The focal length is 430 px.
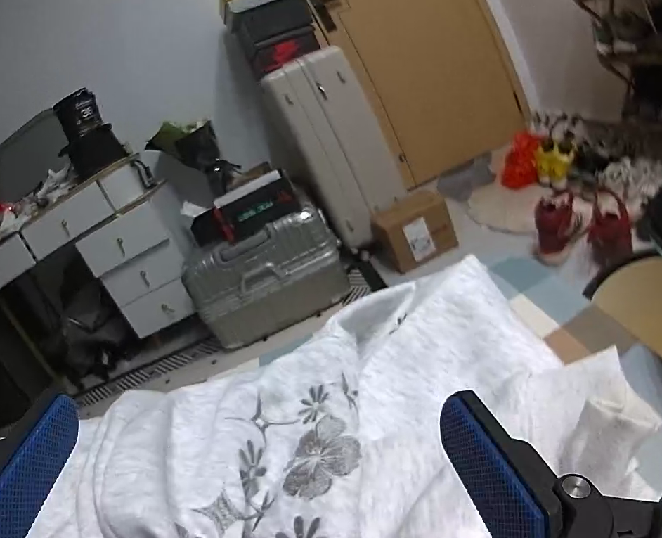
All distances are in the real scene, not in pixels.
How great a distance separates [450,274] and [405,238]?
0.98 meters

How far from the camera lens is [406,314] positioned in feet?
1.04

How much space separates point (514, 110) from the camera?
6.238 ft

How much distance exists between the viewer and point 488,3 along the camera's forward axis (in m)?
1.68

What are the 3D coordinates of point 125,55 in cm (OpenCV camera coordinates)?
(-83.4, -91.2, 151.9)

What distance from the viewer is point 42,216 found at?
4.222 feet

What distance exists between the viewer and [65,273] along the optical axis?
1733mm

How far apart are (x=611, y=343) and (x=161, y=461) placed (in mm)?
292

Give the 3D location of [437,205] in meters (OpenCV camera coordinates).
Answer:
(0.327, -0.189, 1.286)

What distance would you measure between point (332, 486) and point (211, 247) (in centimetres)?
115.6

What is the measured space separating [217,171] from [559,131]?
1378mm

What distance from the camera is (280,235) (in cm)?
121.7

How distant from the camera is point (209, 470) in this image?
0.20 meters

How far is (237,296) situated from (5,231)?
968 mm

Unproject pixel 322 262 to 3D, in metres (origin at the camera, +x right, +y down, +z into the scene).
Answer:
(-0.025, -0.018, 1.260)

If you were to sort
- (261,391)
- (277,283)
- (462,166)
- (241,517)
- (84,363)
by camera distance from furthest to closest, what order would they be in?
(462,166) > (84,363) > (277,283) > (261,391) > (241,517)

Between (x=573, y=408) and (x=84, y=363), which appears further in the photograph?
(x=84, y=363)

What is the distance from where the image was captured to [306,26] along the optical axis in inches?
51.33

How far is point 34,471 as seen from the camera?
2.78 inches

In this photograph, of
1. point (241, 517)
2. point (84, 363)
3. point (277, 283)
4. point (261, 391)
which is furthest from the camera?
point (84, 363)

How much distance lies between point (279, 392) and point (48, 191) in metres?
1.54

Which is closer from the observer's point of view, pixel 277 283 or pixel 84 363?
pixel 277 283
